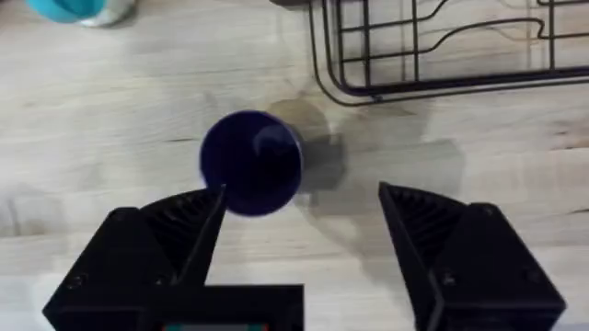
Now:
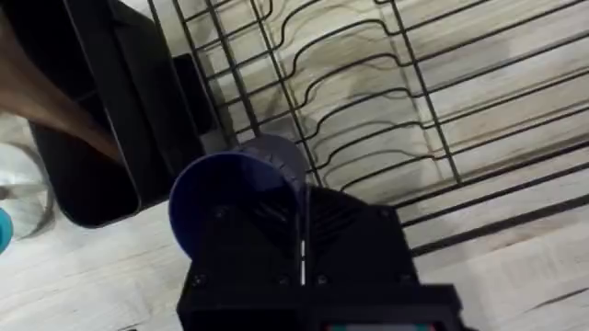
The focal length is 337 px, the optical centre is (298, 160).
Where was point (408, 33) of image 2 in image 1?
out of view
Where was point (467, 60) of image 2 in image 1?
out of view
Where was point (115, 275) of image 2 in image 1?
[181, 86]
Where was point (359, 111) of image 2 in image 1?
out of view
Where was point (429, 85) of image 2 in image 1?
out of view
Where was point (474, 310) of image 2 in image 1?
[515, 200]
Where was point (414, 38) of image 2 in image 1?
out of view
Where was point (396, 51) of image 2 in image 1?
out of view
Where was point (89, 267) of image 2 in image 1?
[157, 72]
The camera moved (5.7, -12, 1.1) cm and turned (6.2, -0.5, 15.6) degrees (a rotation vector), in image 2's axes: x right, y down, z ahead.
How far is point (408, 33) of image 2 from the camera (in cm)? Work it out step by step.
Match in image 1: out of view, so can't triangulate
Depth by eye ≈ 29.4 cm
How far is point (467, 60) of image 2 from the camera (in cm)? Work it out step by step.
Match in image 1: out of view, so can't triangulate
Depth by eye ≈ 29.1 cm
